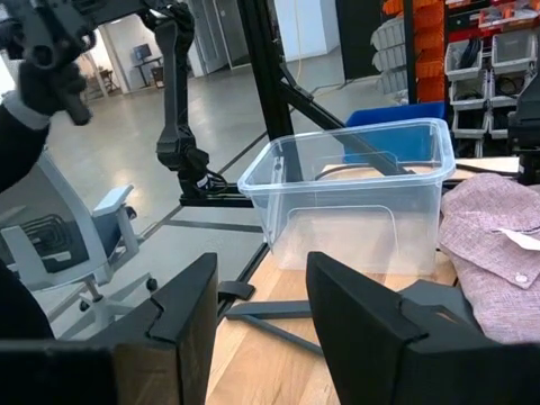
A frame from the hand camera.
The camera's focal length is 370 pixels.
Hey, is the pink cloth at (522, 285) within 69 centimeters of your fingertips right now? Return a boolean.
True
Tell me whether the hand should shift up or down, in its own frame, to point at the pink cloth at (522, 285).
Down
